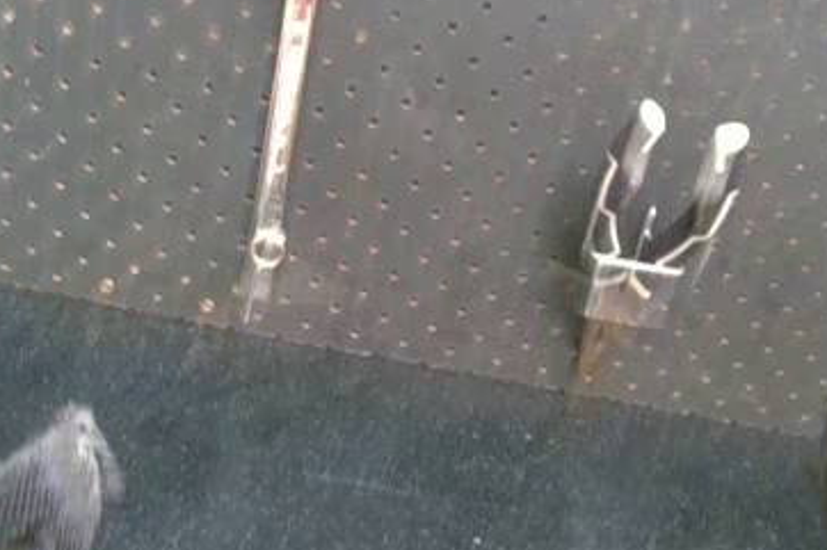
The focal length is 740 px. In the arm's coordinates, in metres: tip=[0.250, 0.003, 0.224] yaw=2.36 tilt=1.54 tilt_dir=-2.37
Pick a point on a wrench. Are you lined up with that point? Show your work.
Wrench: pixel (291, 60)
Where the gripper would land if it went straight down: below the image
Error right in the image ≈ -0.069 m
Error up in the image ≈ 0.250 m
Image right, in the arm's axes = (cos(yaw), sin(yaw)) = (cos(2.36), sin(2.36)) = (-0.710, 0.704)
Image up, in the arm's axes = (-sin(yaw), cos(yaw)) = (-0.704, -0.710)
Move = error right × image right + error up × image up = -0.069 × (-0.710, 0.704) + 0.250 × (-0.704, -0.710) = (-0.127, -0.226) m
Goal = tip + move = (0.250, 0.003) + (-0.127, -0.226) = (0.123, -0.223) m
Distance to move = √((-0.127)² + (-0.226)²) = 0.259 m
Lined up (within 0.02 m)? 0.259 ≥ 0.02, so no
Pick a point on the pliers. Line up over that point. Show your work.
Pliers: pixel (631, 293)
Where the gripper would land if it went straight down: below the image
Error right in the image ≈ 0.126 m
Error up in the image ≈ 0.251 m
Image right, in the arm's axes = (cos(yaw), sin(yaw)) = (cos(2.36), sin(2.36)) = (-0.710, 0.704)
Image up, in the arm's axes = (-sin(yaw), cos(yaw)) = (-0.704, -0.710)
Move = error right × image right + error up × image up = 0.126 × (-0.710, 0.704) + 0.251 × (-0.704, -0.710) = (-0.266, -0.090) m
Goal = tip + move = (0.250, 0.003) + (-0.266, -0.090) = (-0.016, -0.087) m
Distance to move = √((-0.266)² + (-0.090)²) = 0.281 m
Lined up before moving (within 0.02 m)? 0.281 ≥ 0.02, so no
